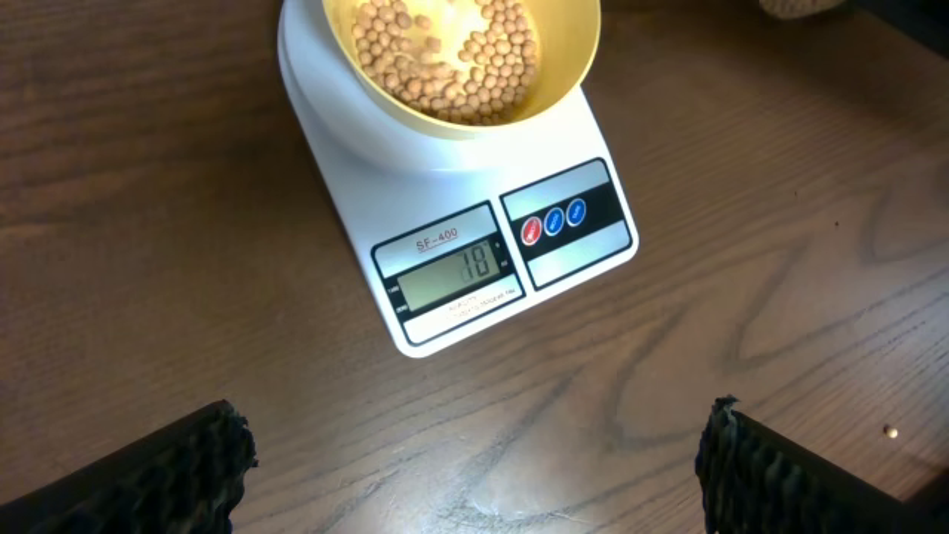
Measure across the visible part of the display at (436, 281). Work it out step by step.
True size ≈ 5.0 cm
Endpoints: (405, 295), (493, 256)
Apparent size = √((493 - 405)² + (295 - 256)²) = 96 px
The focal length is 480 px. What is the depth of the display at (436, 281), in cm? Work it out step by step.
Distance from the camera = focal length × true size / apparent size = 480 × 5.0 / 96 = 25.0 cm
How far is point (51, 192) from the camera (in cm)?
22.7
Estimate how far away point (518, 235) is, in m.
0.259
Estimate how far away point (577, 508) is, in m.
0.271
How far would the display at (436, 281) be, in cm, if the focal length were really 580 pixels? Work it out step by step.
Distance from the camera = focal length × true size / apparent size = 580 × 5.0 / 96 = 30.2 cm
